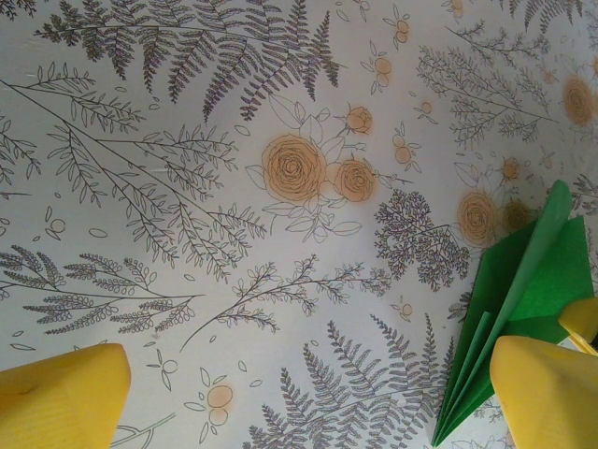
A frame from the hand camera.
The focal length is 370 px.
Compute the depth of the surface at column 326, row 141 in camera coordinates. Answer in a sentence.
I'd estimate 223 millimetres.
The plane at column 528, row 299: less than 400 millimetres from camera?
Yes.
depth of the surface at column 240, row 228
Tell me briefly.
Looks like 198 millimetres.
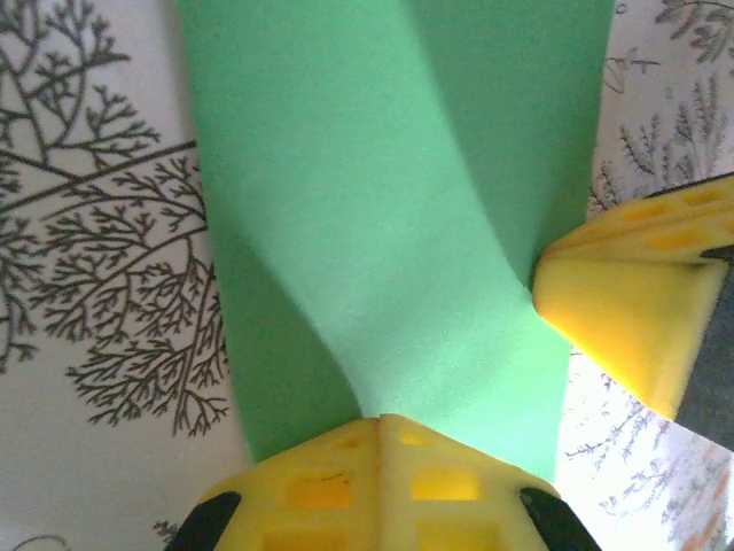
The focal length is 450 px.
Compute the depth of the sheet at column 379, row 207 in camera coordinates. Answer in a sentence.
I'd estimate 80 millimetres.
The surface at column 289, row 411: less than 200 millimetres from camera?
Yes.
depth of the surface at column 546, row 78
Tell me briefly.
Looks like 96 millimetres.
